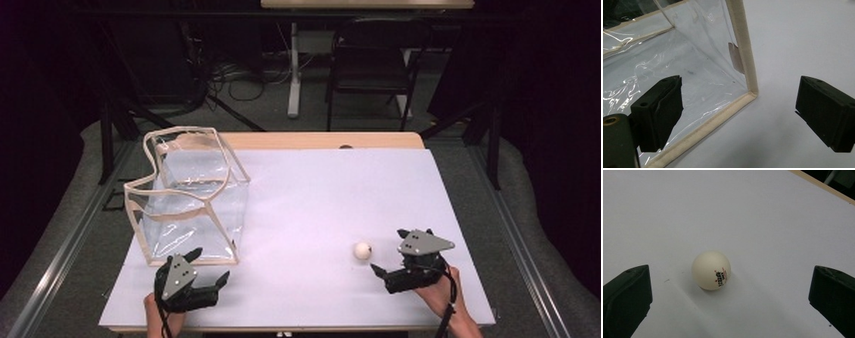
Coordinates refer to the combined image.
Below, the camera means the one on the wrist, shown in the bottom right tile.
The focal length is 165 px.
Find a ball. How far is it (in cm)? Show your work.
Position in the image: (711, 270)
Opposite edges: (691, 270), (730, 270)
Size in pixels = 730 - 691 = 39 px
Real size: about 3.7 cm
Depth = focal length * real size / size in pixels = 165 * 3.7 / 39 = 15.7 cm
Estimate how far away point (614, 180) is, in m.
0.26
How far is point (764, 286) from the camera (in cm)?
19.0
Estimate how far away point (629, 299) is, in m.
0.07
